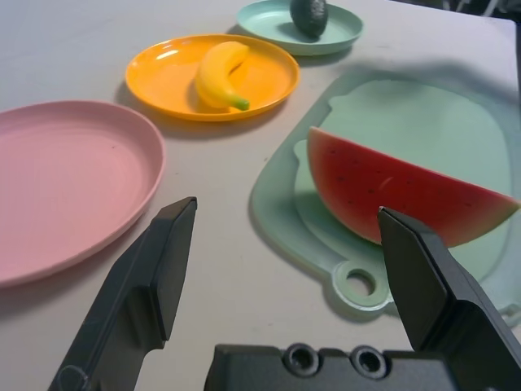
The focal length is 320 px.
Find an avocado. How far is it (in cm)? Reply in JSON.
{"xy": [309, 15], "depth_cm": 48.8}
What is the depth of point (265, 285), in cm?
21.2
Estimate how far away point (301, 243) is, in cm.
23.1
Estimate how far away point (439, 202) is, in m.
0.192
